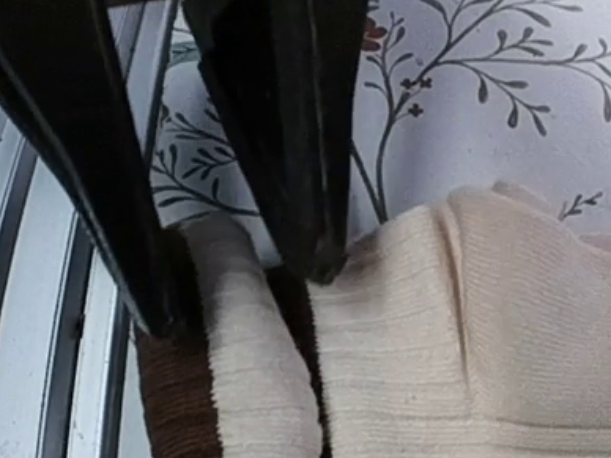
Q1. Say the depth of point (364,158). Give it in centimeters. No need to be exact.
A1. Approx. 14 centimeters.

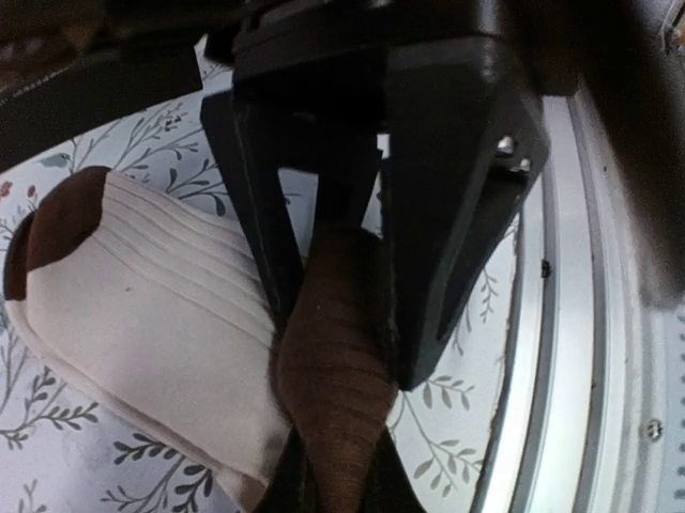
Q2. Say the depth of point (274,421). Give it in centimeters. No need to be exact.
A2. Approx. 10 centimeters.

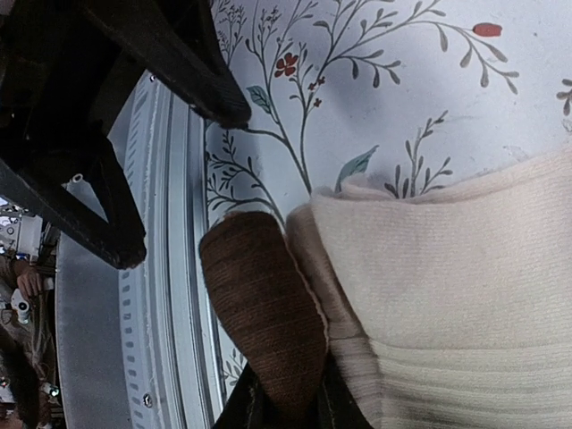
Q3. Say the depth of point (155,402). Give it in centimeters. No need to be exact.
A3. Approx. 16 centimeters.

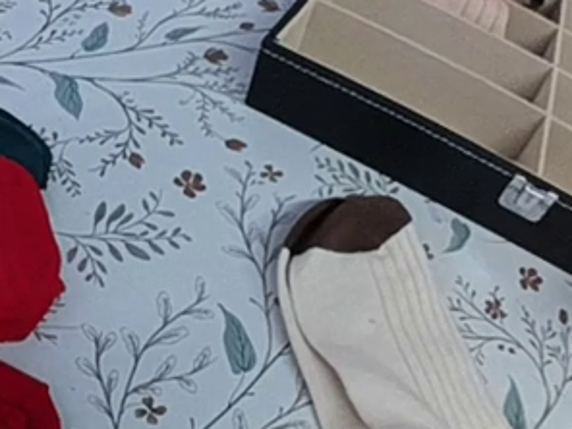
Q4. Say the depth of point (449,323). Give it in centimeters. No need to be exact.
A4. Approx. 32 centimeters.

